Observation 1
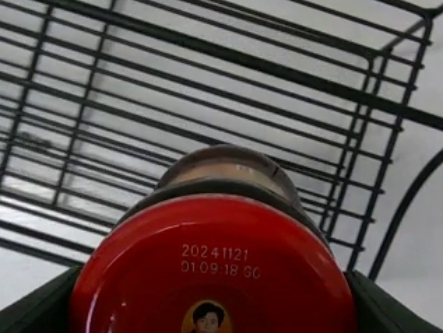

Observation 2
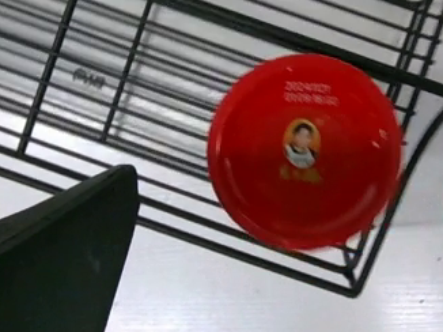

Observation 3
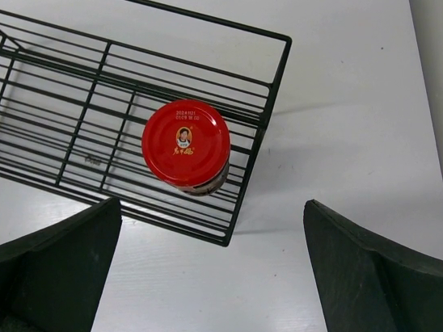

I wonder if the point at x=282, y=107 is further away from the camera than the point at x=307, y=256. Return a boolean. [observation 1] True
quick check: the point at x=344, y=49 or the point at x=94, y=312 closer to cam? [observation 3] The point at x=94, y=312.
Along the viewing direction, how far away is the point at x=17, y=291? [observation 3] Approx. 7.7 centimeters.
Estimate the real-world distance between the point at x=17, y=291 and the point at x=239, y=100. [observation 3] Approx. 46.8 centimeters.
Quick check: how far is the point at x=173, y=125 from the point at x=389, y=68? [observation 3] Approx. 44.1 centimeters.
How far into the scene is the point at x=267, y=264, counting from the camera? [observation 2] Approx. 29.9 centimeters.
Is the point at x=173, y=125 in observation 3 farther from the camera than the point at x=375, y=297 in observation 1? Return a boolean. True
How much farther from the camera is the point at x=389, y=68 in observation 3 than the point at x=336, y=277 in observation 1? 40.0 centimeters.
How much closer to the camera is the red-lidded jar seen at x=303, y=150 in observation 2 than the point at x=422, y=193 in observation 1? 28.2 centimeters.
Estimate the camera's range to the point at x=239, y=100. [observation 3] Approx. 51.8 centimeters.
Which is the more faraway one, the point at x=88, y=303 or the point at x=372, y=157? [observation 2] The point at x=372, y=157.
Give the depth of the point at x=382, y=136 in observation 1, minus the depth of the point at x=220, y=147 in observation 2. 27.7 centimeters.
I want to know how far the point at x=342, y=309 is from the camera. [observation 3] Approx. 9.9 centimeters.
